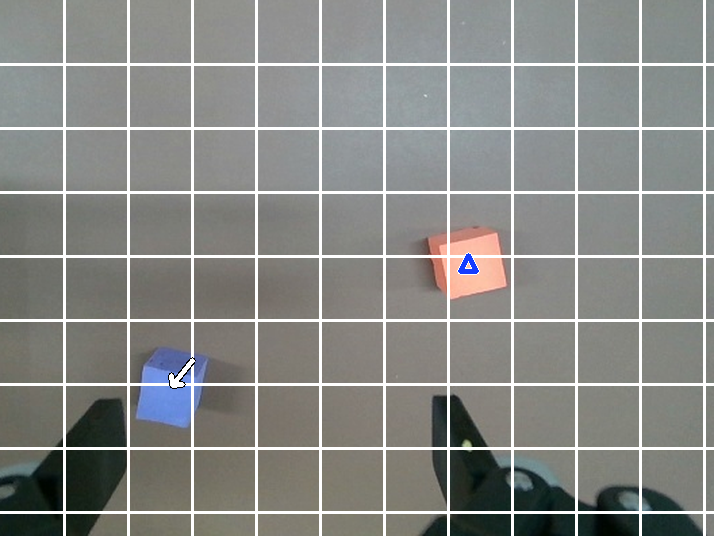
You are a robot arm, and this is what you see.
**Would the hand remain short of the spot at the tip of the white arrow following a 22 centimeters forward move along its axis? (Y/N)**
Y

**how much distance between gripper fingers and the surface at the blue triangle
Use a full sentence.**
The surface at the blue triangle sits 41 centimeters from the gripper's fingertips.

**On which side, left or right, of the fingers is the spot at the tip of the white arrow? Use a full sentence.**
In the photo, the spot at the tip of the white arrow is found to the left of the gripper.

